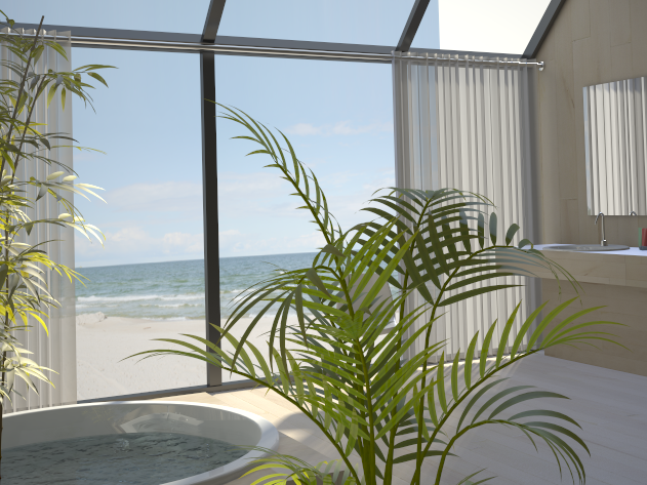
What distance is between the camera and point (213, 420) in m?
4.41

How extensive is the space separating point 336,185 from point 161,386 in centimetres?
463

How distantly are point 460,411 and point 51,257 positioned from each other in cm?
235

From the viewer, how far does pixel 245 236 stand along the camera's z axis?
1611 centimetres

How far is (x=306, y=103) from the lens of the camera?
1624 cm

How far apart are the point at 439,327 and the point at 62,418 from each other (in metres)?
2.62

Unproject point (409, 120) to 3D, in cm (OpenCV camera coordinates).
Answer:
(57, -81, 597)

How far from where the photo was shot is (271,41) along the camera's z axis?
565 cm

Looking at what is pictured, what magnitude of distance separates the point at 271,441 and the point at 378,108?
517 inches

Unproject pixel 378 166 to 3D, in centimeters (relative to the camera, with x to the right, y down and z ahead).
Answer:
(101, -139, 1649)

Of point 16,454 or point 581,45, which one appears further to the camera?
point 581,45

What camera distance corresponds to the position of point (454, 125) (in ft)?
20.2

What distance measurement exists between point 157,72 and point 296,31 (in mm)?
2606

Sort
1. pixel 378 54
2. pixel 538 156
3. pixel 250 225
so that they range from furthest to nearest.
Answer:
pixel 250 225 → pixel 538 156 → pixel 378 54

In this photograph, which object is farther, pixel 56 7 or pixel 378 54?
pixel 56 7

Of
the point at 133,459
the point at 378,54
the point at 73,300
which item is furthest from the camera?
the point at 378,54

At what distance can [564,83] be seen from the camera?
6.25 m

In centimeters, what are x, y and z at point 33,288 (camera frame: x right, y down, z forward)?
(-72, 11, 231)

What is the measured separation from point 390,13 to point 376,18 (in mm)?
269

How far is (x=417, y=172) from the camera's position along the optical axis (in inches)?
237

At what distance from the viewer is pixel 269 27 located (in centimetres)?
1604

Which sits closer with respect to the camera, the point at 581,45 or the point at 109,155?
the point at 581,45

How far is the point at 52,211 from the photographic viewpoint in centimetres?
500
